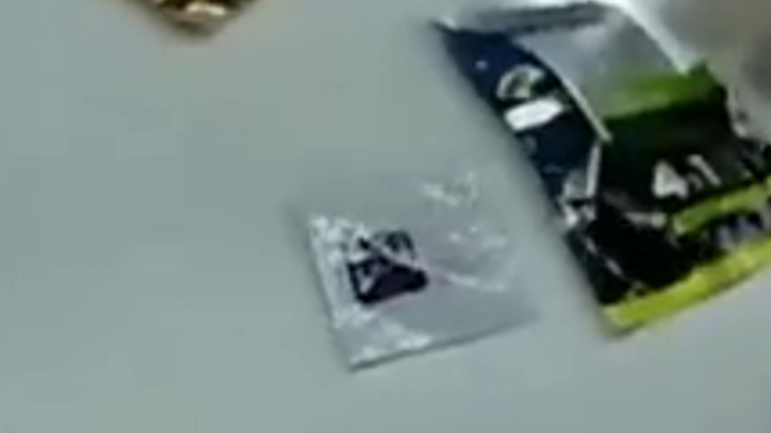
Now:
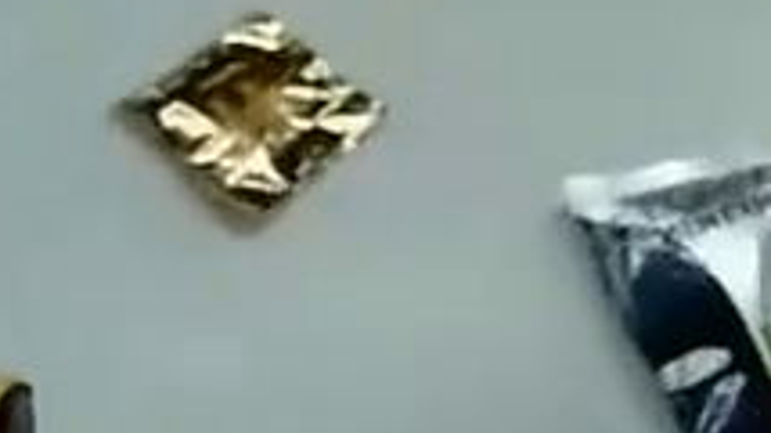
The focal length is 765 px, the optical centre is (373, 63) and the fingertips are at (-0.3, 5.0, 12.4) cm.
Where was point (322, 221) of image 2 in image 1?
[251, 33]
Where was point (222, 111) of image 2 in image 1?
out of view
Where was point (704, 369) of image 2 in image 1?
[542, 115]
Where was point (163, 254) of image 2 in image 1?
[137, 56]
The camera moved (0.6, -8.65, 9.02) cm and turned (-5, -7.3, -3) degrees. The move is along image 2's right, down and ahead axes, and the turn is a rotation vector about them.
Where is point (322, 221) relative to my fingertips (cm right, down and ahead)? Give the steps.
Match in image 1: (251, 33)
Lens distortion: small
Without the rotation = (251, 33) rotated by (5, 7.3, 3) degrees = (352, -37)
Disparity in y = -37 - 221 = -258 px
Pixels from centre = -37 - 63 = -100 px
Depth = (focal length · move down - pixels from centre · move ahead) / disparity = (765 · (-8.65) - (-100) · 9.02) / (-258) = (-6617.25 - (-902)) / (-258) = -5715.25 / (-258) = 22.2 cm
Right of the camera = (x - centre x) · depth / focal length = (322 - 373) · 22.2 / 765 = -1.5 cm
Down from the camera = (y - centre y) · depth / focal length = (221 - 63) · 22.2 / 765 = 4.6 cm
Offset = (right, down, depth) - fingertips = (-1.5, 4.6, 22.2) - (-0.3, 5.0, 12.4) = (-1.2, -0.4, 9.8) cm
Would closing now pinch that exact spot? no
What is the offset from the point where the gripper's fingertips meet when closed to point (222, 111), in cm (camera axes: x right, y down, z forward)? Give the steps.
Match in image 1: out of view, so can't triangulate
Depth by eye ≈ 23.7 cm
Right of the camera = (x - centre x) · depth / focal length = (222 - 373) · 23.7 / 765 = -4.7 cm
Down from the camera = (y - centre y) · depth / focal length = (111 - 63) · 23.7 / 765 = 1.5 cm
Offset = (right, down, depth) - fingertips = (-4.7, 1.5, 23.7) - (-0.3, 5.0, 12.4) = (-4.4, -3.5, 11.3) cm
Would closing now pinch that exact spot? no
